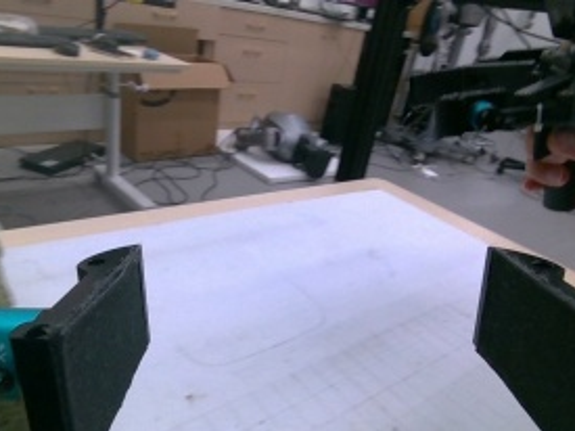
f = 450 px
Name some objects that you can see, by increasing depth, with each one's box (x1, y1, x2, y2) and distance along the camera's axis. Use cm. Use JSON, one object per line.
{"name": "black computer mouse", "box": [52, 42, 79, 56], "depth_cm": 139.0}
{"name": "cardboard box", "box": [121, 54, 230, 161], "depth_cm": 245.0}
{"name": "wooden drawer cabinet", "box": [220, 8, 286, 42], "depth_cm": 268.4}
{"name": "wooden drawer cabinet", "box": [215, 36, 286, 84], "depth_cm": 283.9}
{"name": "wooden drawer cabinet", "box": [220, 84, 282, 128], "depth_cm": 295.7}

